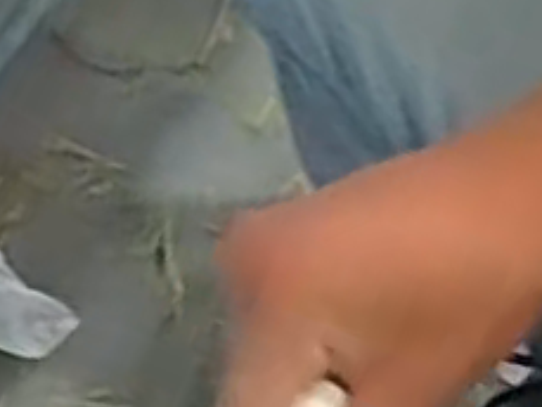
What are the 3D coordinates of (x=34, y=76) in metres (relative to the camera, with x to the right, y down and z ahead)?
(-0.200, -0.108, 1.236)

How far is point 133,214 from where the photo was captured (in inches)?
47.36

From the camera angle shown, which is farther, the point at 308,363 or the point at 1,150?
the point at 1,150

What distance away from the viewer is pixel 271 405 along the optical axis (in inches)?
14.62

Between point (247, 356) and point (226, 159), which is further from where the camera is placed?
point (226, 159)

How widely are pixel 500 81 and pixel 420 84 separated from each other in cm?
3.7

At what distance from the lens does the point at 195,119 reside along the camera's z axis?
1.23 metres

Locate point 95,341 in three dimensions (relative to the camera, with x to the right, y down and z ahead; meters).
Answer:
(-0.139, 0.110, 1.170)

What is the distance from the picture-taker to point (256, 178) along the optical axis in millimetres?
1204

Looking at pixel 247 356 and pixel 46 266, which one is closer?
pixel 247 356

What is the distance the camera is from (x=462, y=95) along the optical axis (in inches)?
23.08

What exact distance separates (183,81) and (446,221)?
2.886 feet

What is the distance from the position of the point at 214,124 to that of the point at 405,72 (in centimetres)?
63.9

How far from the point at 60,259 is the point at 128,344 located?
93mm

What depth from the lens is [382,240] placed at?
14.43 inches

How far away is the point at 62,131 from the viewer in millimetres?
1224

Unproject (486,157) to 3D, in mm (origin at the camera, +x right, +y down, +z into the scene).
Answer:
(59, -13, 394)

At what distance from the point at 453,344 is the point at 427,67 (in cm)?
23.0

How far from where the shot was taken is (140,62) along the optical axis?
124.5 centimetres

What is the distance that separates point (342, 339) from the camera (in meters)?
0.37

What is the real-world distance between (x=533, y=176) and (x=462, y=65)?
0.644 feet
